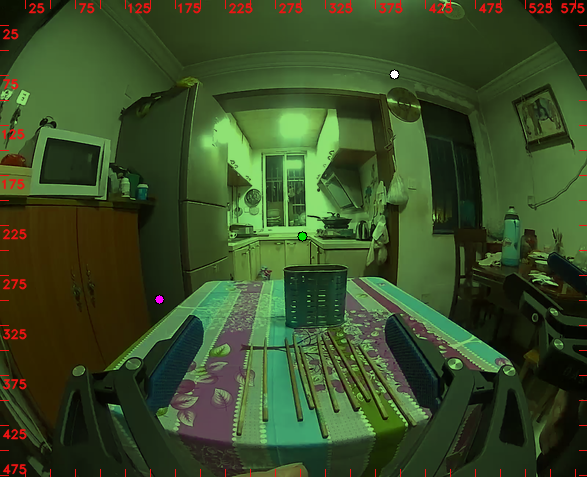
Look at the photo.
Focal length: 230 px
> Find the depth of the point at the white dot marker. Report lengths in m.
Its depth is about 1.496 m.
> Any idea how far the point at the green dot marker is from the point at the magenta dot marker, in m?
roughly 2.544 m
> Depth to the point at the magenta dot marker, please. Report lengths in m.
Estimated at 1.056 m.
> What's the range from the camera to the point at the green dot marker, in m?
About 3.395 m from the camera.
